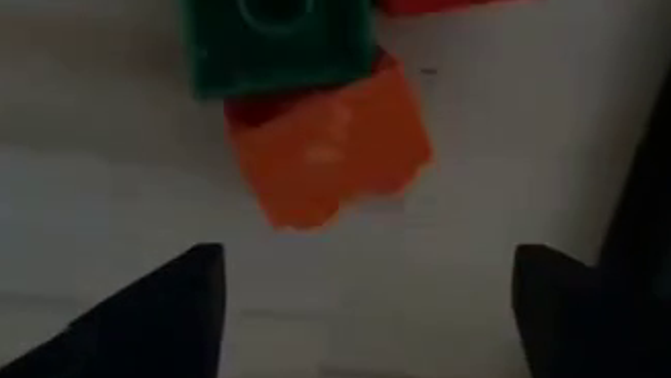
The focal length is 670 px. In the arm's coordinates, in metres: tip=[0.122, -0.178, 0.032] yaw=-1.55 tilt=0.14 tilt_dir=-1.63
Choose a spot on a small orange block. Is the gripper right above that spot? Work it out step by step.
Small orange block: pixel (331, 144)
Going straight down, the gripper lands at: (331, 164)
Error right in the picture ≈ -0.006 m
Error up in the picture ≈ 0.017 m
Picture right, in the arm's axes = (cos(yaw), sin(yaw)) = (cos(-1.55), sin(-1.55)) = (0.021, -1.000)
Picture up, in the arm's axes = (-sin(yaw), cos(yaw)) = (1.000, 0.021)
Move = error right · picture right + error up · picture up = -0.006 · (0.021, -1.000) + 0.017 · (1.000, 0.021) = (0.017, 0.006) m
Target = tip + move = (0.122, -0.178) + (0.017, 0.006) = (0.139, -0.172) m
Distance to move = √(0.017² + 0.006²) = 0.018 m
Lined up (within 0.02 m)? 0.018 < 0.02, so yes
